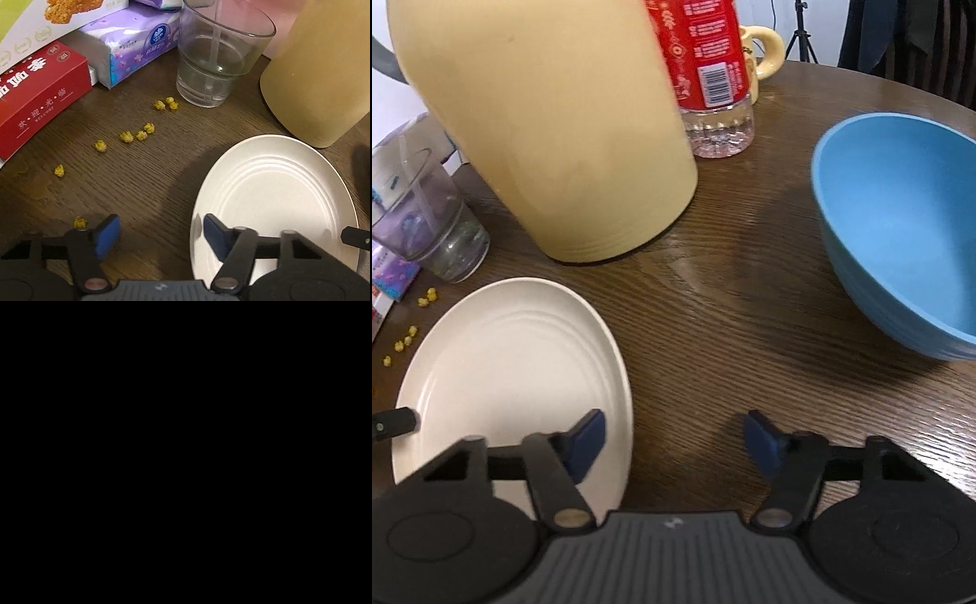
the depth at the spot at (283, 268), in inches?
2.4 in

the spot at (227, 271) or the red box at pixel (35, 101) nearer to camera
the spot at (227, 271)

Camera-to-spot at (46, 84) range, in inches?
5.8 in

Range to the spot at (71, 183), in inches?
6.9 in

